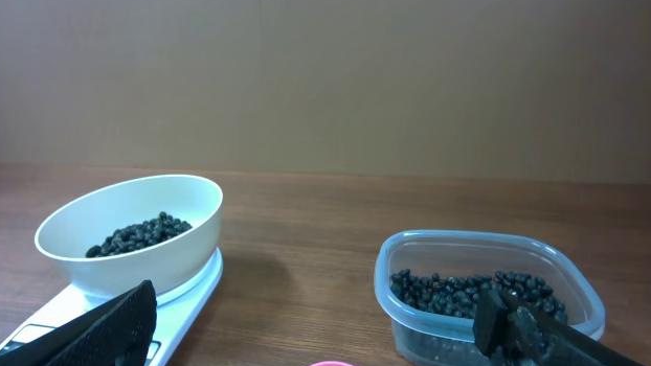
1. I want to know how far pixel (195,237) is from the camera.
The camera is 30.1 cm from pixel (195,237).
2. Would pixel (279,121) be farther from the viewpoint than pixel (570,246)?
Yes
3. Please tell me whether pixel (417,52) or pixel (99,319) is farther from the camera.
I think pixel (417,52).
